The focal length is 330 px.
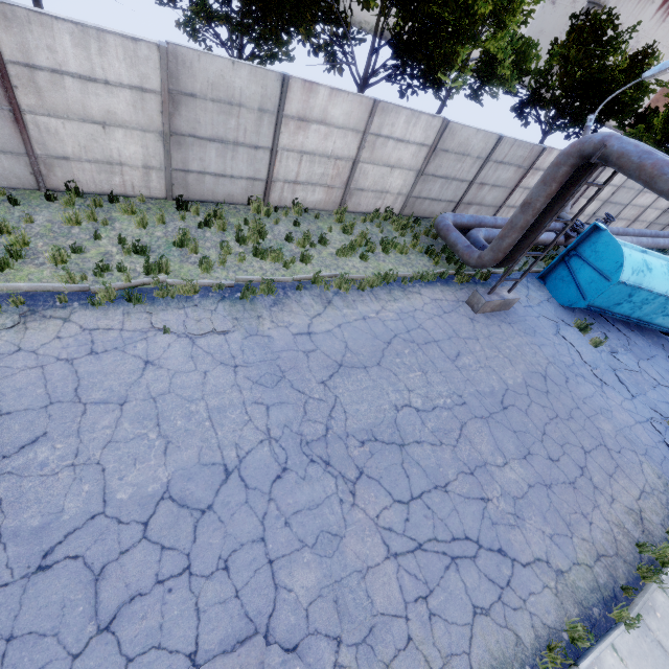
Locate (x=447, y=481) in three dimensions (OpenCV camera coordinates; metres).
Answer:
(2.22, 2.88, 6.56)

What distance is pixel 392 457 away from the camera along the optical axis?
6539 mm

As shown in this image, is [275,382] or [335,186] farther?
[335,186]

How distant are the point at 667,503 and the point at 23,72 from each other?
16981 mm

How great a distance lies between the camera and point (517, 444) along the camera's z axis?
7727mm

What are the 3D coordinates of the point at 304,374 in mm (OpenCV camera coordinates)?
(-642, 867, 7207)

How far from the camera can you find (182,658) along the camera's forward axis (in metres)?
3.96

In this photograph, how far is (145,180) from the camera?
9227mm

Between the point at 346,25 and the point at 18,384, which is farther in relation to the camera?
the point at 346,25

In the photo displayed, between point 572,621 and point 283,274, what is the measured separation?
9126 millimetres

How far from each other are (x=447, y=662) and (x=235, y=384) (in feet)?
17.7

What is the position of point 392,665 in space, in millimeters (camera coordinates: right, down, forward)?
(778, 4439, 4488)

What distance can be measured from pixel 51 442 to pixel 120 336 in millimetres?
2185

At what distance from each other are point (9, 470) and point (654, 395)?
1617cm

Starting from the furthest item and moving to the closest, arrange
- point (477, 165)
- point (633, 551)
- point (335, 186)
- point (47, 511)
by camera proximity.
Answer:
point (477, 165)
point (335, 186)
point (633, 551)
point (47, 511)

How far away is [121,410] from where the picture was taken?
5.59 m

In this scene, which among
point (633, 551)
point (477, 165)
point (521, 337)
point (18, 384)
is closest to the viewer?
point (18, 384)

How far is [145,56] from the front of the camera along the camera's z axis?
7238mm

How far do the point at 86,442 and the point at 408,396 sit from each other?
6065mm

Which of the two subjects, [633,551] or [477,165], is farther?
[477,165]

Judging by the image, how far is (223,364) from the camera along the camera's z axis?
6.77 m

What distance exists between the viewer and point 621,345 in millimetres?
12406

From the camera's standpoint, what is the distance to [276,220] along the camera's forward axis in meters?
10.7
